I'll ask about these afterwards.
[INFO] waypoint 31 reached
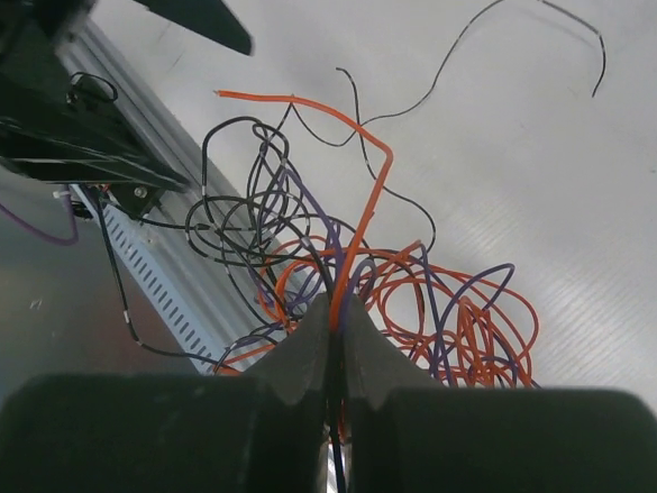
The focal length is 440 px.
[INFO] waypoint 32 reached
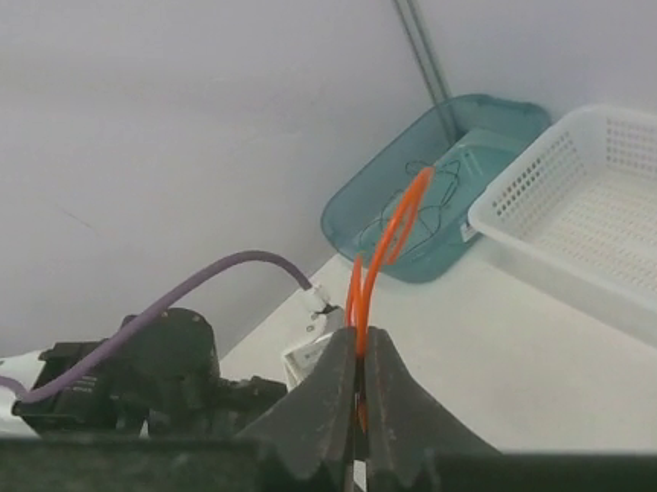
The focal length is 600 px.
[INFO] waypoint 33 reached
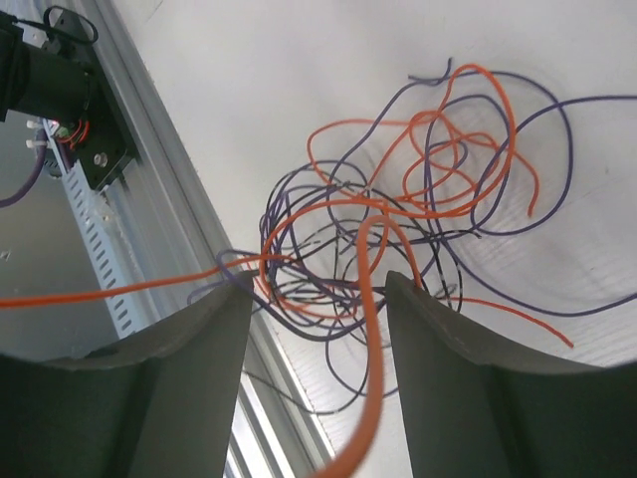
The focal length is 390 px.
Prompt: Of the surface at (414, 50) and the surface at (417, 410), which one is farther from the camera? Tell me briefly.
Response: It's the surface at (414, 50).

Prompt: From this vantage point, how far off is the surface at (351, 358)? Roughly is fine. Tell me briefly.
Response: Maybe 26 cm.

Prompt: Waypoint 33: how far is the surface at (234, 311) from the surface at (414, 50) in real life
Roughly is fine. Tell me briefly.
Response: About 20 cm.

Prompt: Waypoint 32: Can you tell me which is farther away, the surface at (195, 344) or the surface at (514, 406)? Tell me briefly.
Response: The surface at (514, 406) is deeper.

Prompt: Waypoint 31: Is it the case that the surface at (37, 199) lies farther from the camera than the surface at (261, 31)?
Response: yep

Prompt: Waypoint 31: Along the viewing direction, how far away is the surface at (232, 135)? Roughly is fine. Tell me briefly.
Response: Close to 47 cm.

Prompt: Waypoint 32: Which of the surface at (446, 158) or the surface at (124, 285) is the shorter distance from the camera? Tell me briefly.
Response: The surface at (124, 285) sits closer.

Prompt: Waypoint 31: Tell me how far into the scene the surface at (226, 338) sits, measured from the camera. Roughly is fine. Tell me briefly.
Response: That's 46 cm.

